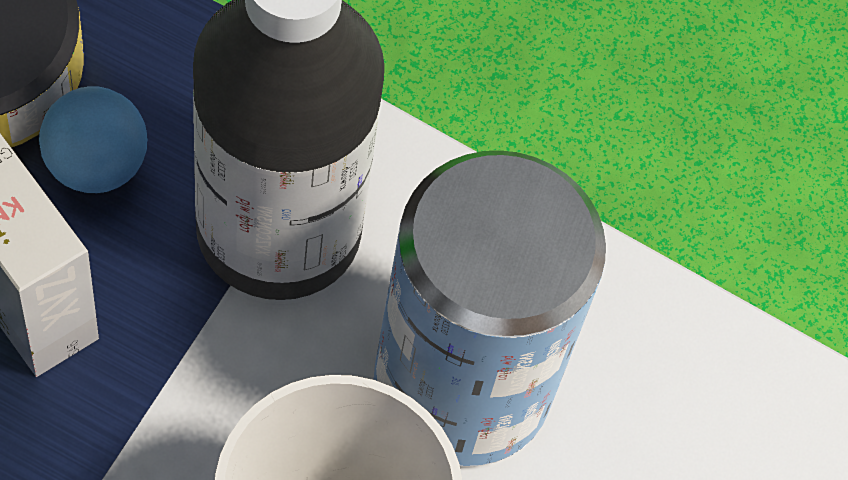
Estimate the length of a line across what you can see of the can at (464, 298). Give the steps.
Physical size ≈ 6.5 cm
Edge pixels: (392, 270), (575, 341)
Apparent size = √((575 - 392)² + (341 - 270)²) = 196 px
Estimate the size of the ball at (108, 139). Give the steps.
Physical size ≈ 3.9 cm
Edge pixels: (39, 139), (146, 139)
Apparent size = 146 - 39 = 107 px
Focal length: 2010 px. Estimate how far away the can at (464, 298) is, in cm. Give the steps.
Depth = focal length · physical size / apparent size = 2010 · 6.5 / 196 = 66.7 cm
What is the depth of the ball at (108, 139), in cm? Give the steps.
Depth = focal length · physical size / apparent size = 2010 · 3.9 / 107 = 73.3 cm
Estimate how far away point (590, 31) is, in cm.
174.8
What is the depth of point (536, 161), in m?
0.646
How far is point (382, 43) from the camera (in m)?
1.723
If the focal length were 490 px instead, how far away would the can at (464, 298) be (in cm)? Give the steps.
Depth = focal length · physical size / apparent size = 490 · 6.5 / 196 = 16.2 cm
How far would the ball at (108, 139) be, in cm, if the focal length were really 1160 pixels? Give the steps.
Depth = focal length · physical size / apparent size = 1160 · 3.9 / 107 = 42.3 cm
